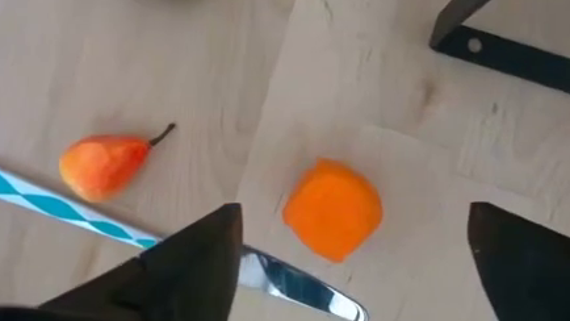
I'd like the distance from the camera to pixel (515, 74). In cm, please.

~18.8 centimetres

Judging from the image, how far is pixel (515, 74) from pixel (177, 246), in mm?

~175 millimetres

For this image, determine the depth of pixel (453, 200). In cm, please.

~19.9 centimetres

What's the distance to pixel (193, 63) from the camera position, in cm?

~20.8 centimetres

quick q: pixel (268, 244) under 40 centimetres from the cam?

yep

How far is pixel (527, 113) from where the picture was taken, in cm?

~19.0 centimetres

